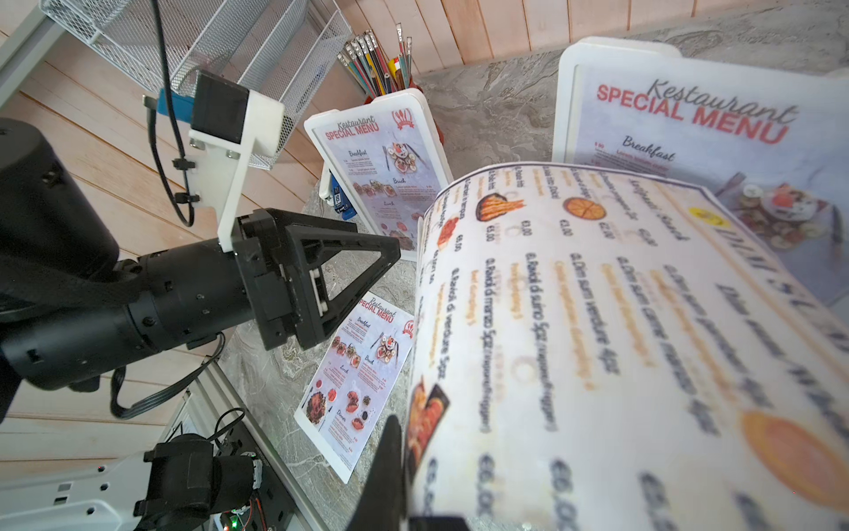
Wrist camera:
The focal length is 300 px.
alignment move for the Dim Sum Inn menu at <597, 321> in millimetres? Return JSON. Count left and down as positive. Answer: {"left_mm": -52, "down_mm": -38}
